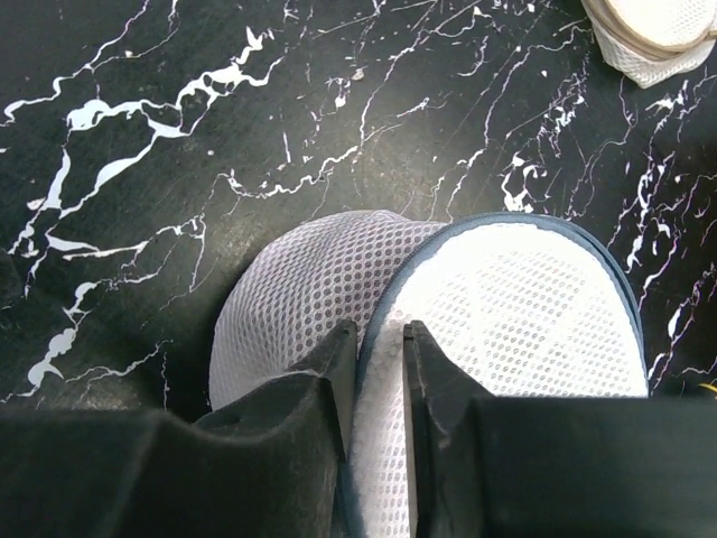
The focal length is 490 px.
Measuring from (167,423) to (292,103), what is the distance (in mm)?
268

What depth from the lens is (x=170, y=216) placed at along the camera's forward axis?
0.850 ft

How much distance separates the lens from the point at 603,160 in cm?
36.0

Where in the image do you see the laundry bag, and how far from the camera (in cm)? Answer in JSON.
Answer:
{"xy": [509, 296], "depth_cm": 17.2}

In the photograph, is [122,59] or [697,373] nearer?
[122,59]

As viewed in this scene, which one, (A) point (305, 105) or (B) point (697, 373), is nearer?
(A) point (305, 105)

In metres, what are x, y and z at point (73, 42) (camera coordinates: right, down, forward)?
(-0.139, -0.111, 0.250)

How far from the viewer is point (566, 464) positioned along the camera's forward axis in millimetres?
30

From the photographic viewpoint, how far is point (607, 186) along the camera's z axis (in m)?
0.359

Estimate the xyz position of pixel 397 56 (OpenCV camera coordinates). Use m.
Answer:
(0.025, -0.135, 0.307)

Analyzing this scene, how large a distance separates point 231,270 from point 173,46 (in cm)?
12.1

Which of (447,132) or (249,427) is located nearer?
(249,427)

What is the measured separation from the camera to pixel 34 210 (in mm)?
241

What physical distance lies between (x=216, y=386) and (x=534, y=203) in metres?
0.240

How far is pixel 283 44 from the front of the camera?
11.18 inches

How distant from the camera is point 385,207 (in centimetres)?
29.8

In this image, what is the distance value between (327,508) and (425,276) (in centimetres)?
8.0

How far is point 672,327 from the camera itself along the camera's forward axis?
374 millimetres
